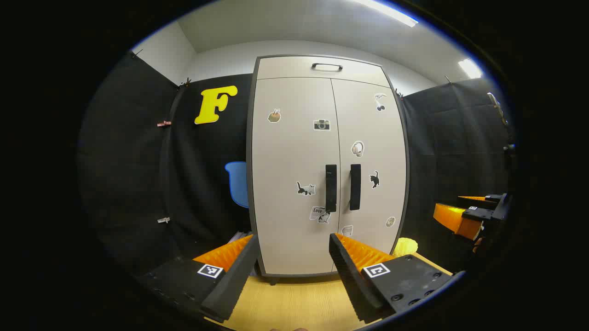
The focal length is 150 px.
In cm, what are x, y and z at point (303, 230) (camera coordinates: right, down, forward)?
(3.1, 21.5, 40.8)

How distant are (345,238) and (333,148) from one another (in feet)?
1.031

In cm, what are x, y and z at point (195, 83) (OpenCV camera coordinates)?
(-72.2, -70.0, 72.9)

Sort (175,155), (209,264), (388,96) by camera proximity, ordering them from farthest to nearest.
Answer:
1. (175,155)
2. (388,96)
3. (209,264)

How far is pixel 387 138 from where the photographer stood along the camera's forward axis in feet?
1.299

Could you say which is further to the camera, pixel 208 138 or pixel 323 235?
pixel 208 138

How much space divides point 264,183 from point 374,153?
1.113ft

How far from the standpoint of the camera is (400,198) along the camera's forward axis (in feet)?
1.293

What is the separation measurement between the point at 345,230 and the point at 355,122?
37.8 cm

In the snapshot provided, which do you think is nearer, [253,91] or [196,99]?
[253,91]

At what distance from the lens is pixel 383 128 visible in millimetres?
397

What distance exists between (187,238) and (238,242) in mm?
1027

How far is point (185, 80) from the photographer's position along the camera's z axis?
0.705 metres

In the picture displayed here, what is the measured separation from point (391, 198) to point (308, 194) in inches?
10.95

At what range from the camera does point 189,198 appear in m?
0.736

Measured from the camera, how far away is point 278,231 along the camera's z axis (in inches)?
16.09

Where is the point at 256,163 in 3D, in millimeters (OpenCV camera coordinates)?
(-103, -12, 402)

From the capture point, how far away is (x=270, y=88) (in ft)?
1.327

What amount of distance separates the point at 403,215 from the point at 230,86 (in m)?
1.209

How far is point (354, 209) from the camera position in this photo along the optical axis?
14.13 inches

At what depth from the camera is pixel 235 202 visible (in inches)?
31.36

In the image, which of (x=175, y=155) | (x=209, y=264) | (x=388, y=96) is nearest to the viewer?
(x=209, y=264)

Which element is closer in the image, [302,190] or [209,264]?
[209,264]
